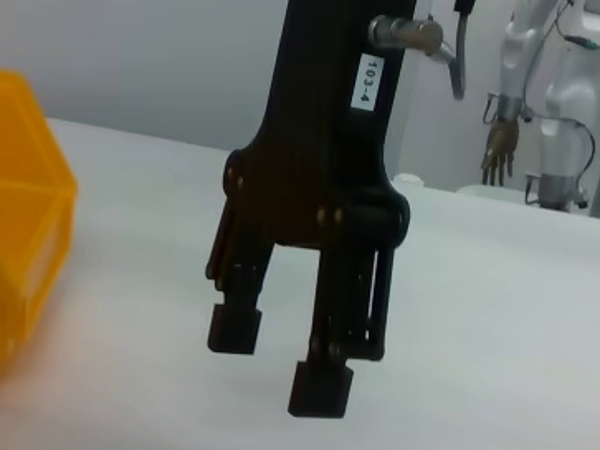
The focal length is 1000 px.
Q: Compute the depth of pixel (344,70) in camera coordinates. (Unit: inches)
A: About 12.8 in
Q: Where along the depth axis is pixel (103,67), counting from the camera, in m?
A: About 0.884 m
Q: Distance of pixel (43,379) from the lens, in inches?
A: About 18.7 in
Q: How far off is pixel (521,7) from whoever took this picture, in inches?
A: About 91.0 in
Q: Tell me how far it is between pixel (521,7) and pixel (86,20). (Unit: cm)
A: About 162.4 cm
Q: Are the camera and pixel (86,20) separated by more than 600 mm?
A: Yes
